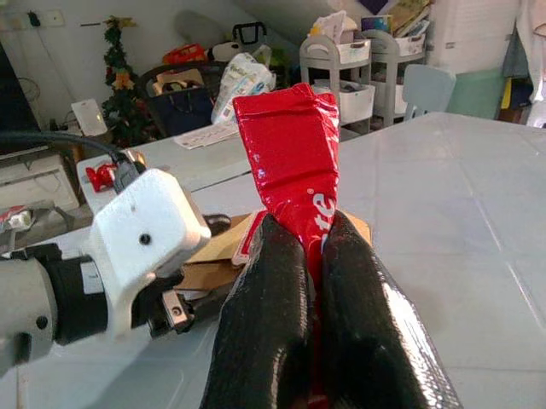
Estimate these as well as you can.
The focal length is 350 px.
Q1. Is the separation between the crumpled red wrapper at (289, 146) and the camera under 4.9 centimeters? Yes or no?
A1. No

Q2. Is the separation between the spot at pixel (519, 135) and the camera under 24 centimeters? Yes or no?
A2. No

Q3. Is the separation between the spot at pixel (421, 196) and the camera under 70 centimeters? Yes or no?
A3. Yes

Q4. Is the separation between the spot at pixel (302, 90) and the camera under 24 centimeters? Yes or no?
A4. Yes

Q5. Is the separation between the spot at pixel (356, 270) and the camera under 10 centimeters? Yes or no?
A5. Yes

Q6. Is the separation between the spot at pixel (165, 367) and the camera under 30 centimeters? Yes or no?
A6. Yes

